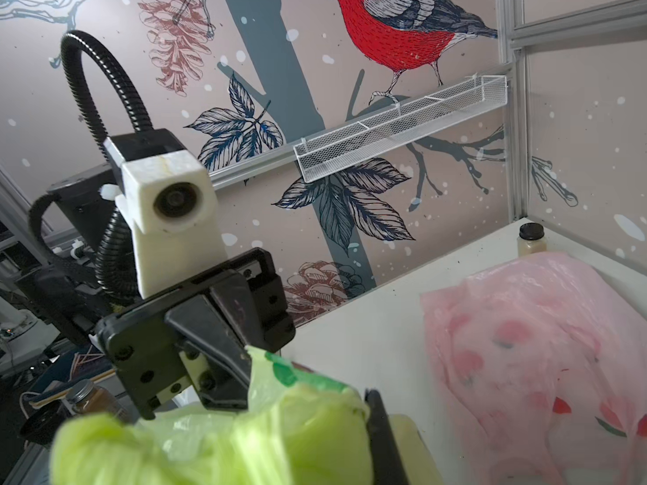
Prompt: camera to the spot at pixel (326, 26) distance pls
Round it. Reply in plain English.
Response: Depth: 57 cm.

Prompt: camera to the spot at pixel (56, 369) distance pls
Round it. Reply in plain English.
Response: Depth: 84 cm.

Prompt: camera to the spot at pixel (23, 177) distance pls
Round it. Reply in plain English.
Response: Depth: 59 cm.

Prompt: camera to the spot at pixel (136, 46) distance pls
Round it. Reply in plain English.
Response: Depth: 54 cm.

